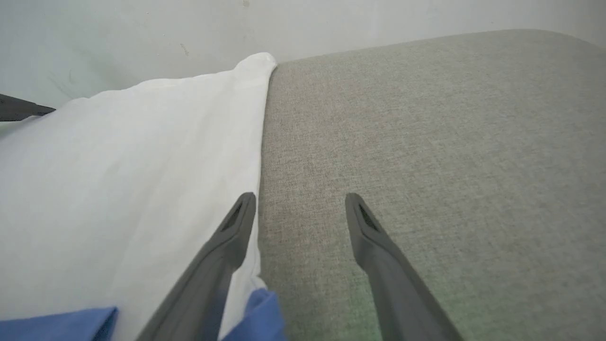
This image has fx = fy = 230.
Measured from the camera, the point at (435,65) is 22.3 centimetres away.
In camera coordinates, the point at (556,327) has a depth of 8.2 centimetres.
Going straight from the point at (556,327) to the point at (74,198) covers 27.3 centimetres.
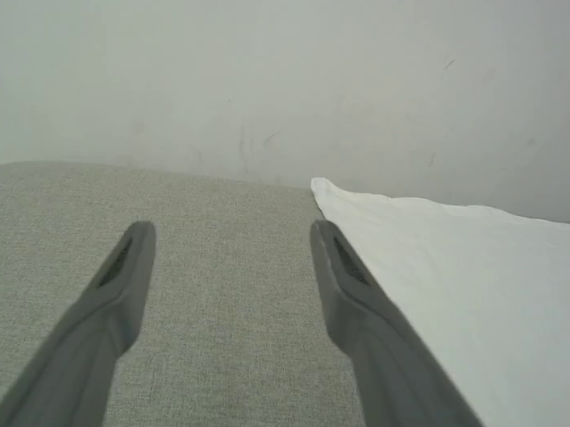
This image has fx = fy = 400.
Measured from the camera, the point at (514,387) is 23.1 centimetres away.
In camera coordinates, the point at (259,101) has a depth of 48.9 centimetres.
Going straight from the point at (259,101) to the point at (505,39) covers 29.7 centimetres.
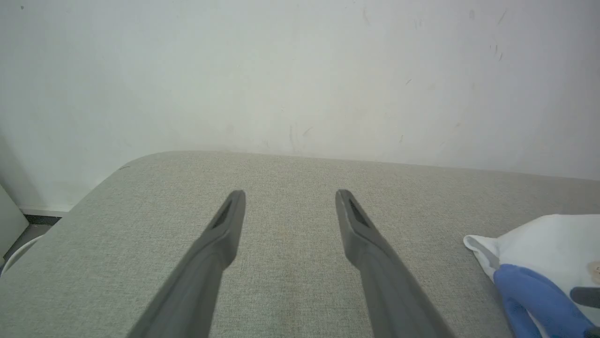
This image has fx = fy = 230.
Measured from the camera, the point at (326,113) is 50.8 centimetres away.
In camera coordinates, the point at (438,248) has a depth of 22.6 centimetres.
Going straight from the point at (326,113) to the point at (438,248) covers 35.1 centimetres.
